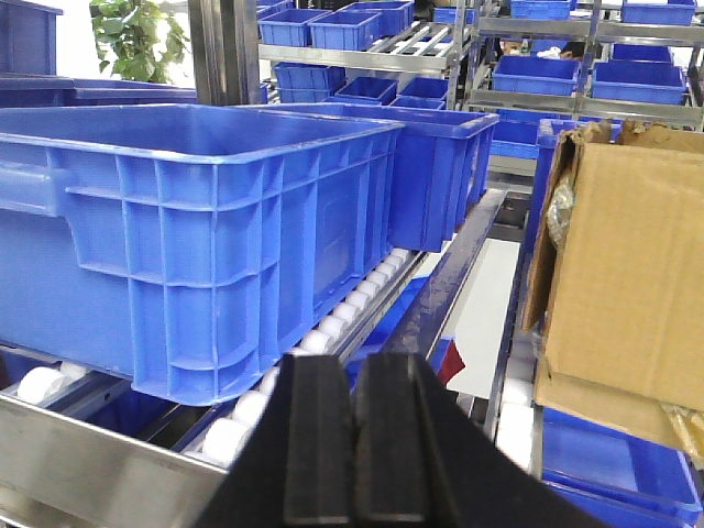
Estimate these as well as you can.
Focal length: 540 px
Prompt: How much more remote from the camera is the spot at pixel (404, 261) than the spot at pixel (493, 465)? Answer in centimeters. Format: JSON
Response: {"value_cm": 64.5}

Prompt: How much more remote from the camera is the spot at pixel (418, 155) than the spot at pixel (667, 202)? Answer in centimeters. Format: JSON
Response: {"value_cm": 36.6}

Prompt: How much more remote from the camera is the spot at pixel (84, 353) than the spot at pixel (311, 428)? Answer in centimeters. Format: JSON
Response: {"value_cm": 29.6}

